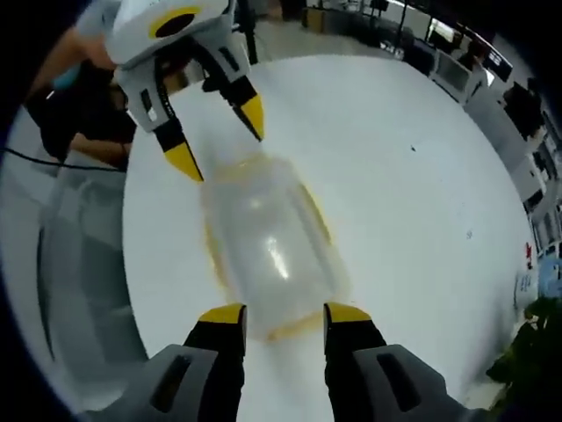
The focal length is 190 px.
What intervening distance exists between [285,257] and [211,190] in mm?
153

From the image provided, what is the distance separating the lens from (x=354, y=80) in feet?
1.32

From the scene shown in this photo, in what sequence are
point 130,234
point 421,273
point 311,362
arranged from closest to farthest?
point 311,362, point 421,273, point 130,234

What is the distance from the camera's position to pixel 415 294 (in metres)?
0.20

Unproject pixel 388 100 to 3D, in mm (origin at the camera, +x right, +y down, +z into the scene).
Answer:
(277, -305, 364)

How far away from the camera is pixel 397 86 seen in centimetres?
40.7

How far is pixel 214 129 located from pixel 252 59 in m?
0.59

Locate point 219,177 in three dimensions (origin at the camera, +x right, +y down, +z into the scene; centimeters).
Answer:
(-10.4, -6.3, 28.1)

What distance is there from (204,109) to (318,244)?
394mm

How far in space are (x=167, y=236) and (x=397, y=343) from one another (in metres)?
0.37

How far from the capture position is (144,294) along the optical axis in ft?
0.70

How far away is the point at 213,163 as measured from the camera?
0.29m

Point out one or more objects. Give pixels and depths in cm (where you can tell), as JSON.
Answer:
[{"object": "container", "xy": [269, 246], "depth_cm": 23.8}, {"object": "chair", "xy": [70, 264]}, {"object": "person", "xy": [79, 115]}]

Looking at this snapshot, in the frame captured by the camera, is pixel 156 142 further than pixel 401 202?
Yes

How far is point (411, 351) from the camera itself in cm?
16.8

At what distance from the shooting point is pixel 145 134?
1.150 ft

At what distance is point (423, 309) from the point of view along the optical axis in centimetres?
19.1

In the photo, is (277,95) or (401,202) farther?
(277,95)
